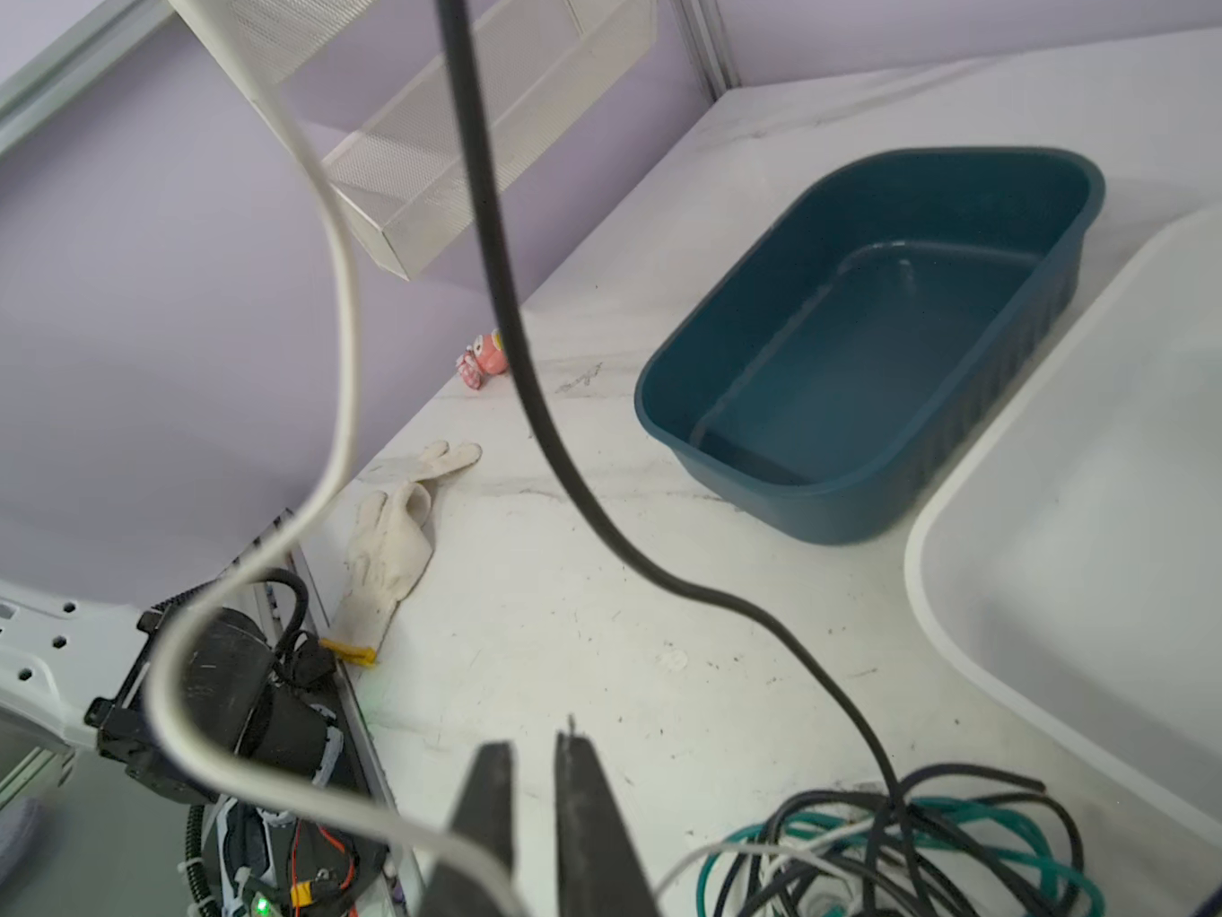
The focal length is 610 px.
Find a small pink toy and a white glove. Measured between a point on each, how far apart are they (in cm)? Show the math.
Small pink toy: at (481, 362), depth ~ 59.6 cm
White glove: at (391, 548), depth ~ 48.6 cm
Gap in the image plane ~ 16.4 cm
Depth gap = 59.6 - 48.6 = 11.0 cm
Total distance = sqrt(gap in the image plane**2 + depth gap**2) = sqrt(16.4**2 + 11.0**2) = 19.7 cm
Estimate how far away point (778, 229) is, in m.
0.41
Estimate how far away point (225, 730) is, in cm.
33.4
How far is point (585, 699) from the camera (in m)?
0.34
